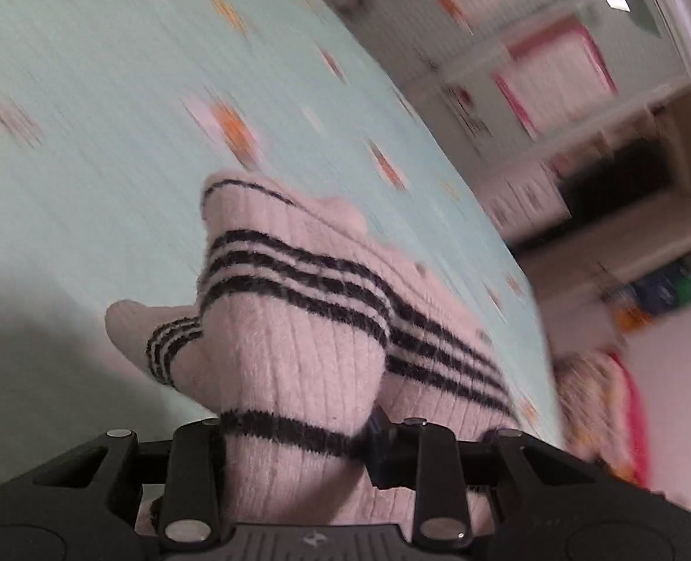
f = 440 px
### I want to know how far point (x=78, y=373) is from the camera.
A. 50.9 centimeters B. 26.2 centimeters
B

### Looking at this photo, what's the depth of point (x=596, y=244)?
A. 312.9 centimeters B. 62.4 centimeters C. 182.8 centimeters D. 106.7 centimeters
A

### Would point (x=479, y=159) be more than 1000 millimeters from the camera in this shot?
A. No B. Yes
B

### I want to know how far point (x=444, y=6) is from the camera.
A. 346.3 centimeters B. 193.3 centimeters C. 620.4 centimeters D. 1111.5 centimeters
B

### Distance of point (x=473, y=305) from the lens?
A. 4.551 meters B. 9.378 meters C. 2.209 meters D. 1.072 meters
D

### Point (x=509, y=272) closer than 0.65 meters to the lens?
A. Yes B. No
B

